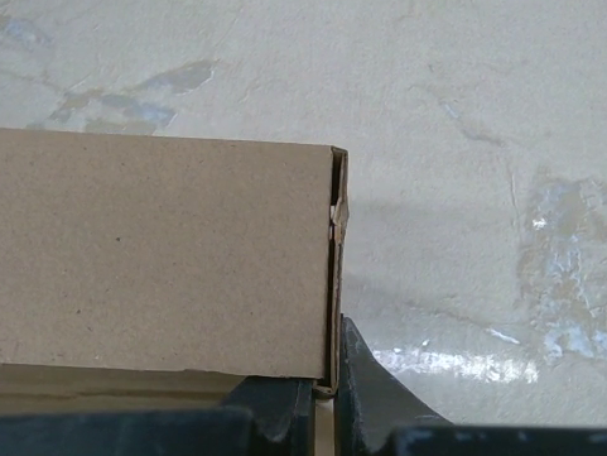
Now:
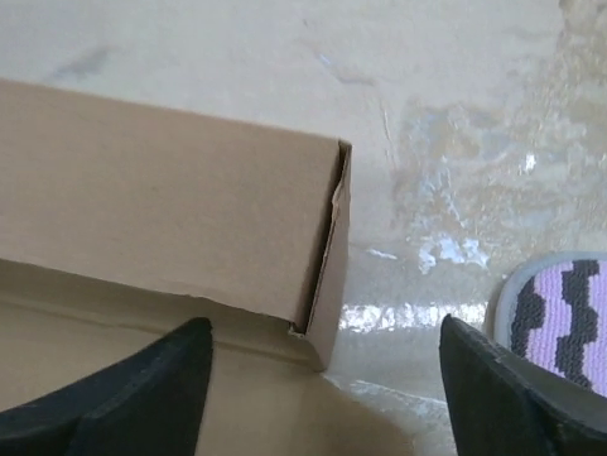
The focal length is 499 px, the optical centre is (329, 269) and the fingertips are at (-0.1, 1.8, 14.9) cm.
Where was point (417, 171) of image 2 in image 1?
[545, 247]
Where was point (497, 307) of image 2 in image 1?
out of view
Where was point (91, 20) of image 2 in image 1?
[196, 30]
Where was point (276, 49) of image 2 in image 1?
[397, 91]
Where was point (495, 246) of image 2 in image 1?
out of view
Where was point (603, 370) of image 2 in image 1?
out of view
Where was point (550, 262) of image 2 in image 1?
out of view
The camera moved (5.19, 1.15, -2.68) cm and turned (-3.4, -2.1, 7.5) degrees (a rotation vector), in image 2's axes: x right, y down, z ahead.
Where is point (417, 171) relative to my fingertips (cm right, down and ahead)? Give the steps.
Same point in image 1: (545, 247)
Lens distortion: small
Corrected for the turn = (545, 247) rotated by (3.4, 2.1, -7.5) degrees = (562, 187)
Disparity in x = 562 − 417 = 145 px
Pixels from centre = 562 − 329 = 233 px
Depth = (focal length × move right − pixels from centre × move ahead) ÷ disparity = (499 × 5.19 − 233 × (-2.68)) ÷ 145 = (2589.81 − (-624.44)) ÷ 145 = 3214.25 ÷ 145 = 22.2 cm
Right of the camera = (x − centre x) × depth ÷ focal length = (417 − 329) × 22.2 ÷ 499 = 3.9 cm
Down from the camera = (y − centre y) × depth ÷ focal length = (171 − 269) × 22.2 ÷ 499 = -4.4 cm
Offset = (right, down, depth) − fingertips = (3.9, -4.4, 22.2) − (-0.1, 1.8, 14.9) = (4.0, -6.2, 7.3) cm
If I closed now, would that point be between the fingertips? no
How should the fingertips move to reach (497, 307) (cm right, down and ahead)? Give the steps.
Same point in image 1: out of view, so can't triangulate
Estimated depth ≈ 19.9 cm
Right of the camera = (x − centre x) × depth ÷ focal length = (497 − 329) × 19.9 ÷ 499 = 6.7 cm
Down from the camera = (y − centre y) × depth ÷ focal length = (307 − 269) × 19.9 ÷ 499 = 1.5 cm
Offset = (right, down, depth) − fingertips = (6.7, 1.5, 19.9) − (-0.1, 1.8, 14.9) = (6.8, -0.3, 5.0) cm
If I closed now, would that point be between the fingertips? no
